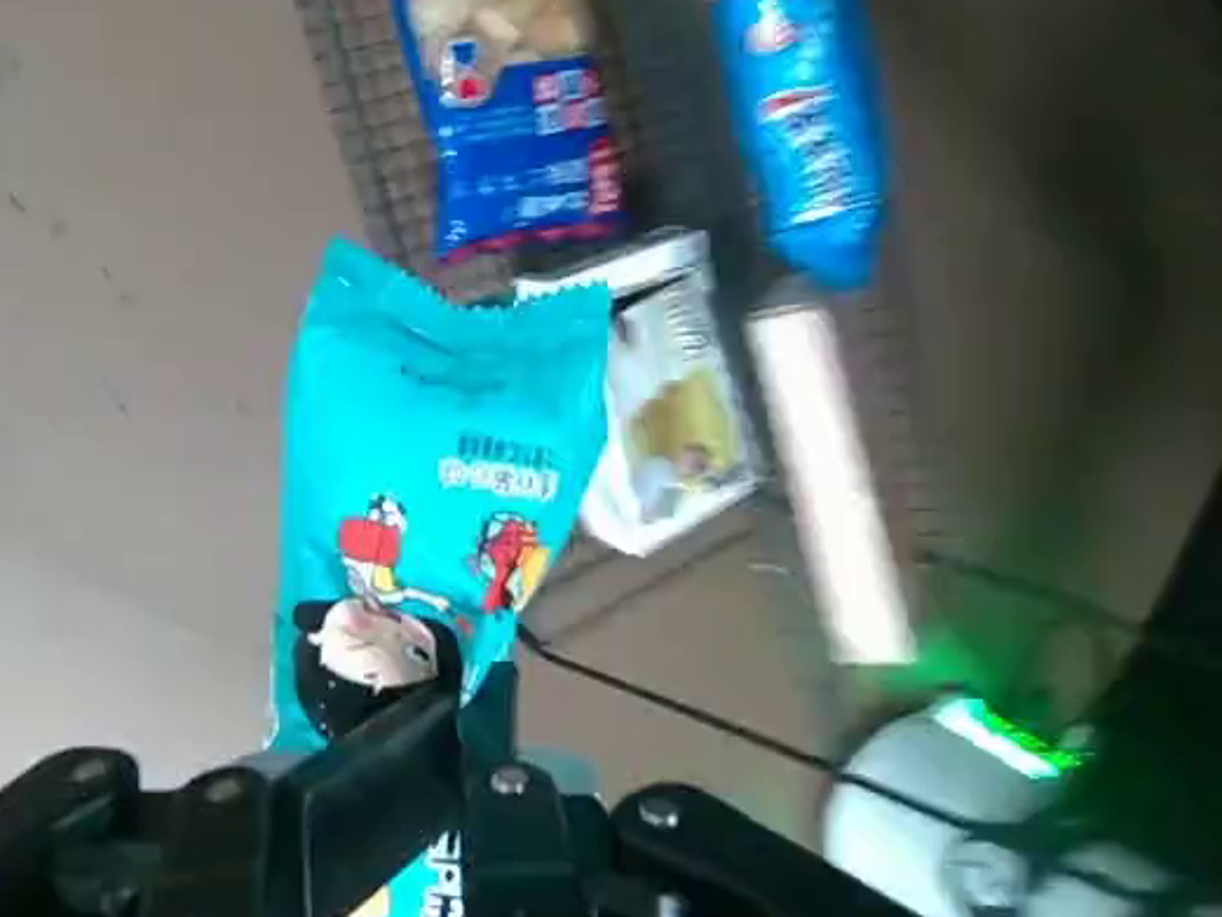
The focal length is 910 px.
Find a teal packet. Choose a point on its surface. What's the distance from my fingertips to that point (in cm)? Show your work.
Where the fingertips would meet: at (467, 702), depth ≈ 15.6 cm
Teal packet: at (444, 425), depth ≈ 14.9 cm
Forward = object depth − fingertip depth = 14.9 − 15.6 = -0.7 cm
Right of the fingertips ≈ -0.3 cm
Down from the fingertips ≈ -4.8 cm
Distance = √(forward² + right² + down²) = √((-0.7)² + (-0.3)² + (-4.8)²) = 4.9 cm
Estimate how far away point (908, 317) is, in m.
0.62
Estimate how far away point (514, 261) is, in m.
0.49
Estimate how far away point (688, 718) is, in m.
0.59
